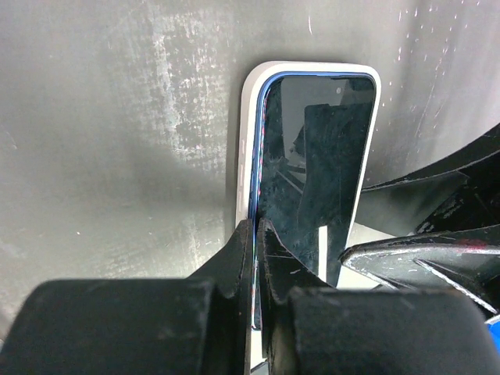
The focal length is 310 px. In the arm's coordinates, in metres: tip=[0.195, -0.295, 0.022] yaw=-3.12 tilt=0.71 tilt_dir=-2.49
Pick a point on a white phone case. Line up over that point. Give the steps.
White phone case: pixel (244, 148)
Going straight down, the gripper lands at: (241, 215)
Offset right in the picture ≈ -0.001 m
Offset up in the picture ≈ 0.039 m
Picture right, in the arm's axes = (cos(yaw), sin(yaw)) = (cos(-3.12), sin(-3.12)) = (-1.000, -0.022)
Picture up, in the arm's axes = (-sin(yaw), cos(yaw)) = (0.022, -1.000)
Move = offset right × picture right + offset up × picture up = -0.001 × (-1.000, -0.022) + 0.039 × (0.022, -1.000) = (0.002, -0.039) m
Goal = tip + move = (0.195, -0.295) + (0.002, -0.039) = (0.197, -0.334) m
Length of the move = √(0.002² + (-0.039)²) = 0.039 m
Lined up already (within 0.02 m)? 0.039 ≥ 0.02, so no
